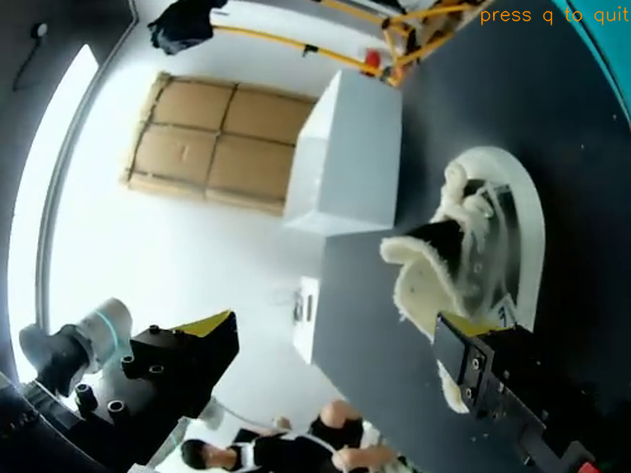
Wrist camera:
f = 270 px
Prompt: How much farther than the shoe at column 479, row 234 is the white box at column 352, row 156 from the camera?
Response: 26.0 cm

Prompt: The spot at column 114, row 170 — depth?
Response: 137.6 cm

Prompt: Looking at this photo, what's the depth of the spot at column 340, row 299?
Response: 63.4 cm

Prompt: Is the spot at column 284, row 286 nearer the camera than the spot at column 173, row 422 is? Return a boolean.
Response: false

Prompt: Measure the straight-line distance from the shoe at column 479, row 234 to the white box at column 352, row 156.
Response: 29.9 cm

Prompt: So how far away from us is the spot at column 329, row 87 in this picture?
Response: 51.0 cm

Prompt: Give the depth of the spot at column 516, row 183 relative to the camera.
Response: 18.3 cm

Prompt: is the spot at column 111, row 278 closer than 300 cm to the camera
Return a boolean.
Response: true

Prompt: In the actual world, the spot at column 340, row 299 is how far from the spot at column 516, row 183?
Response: 50.6 cm

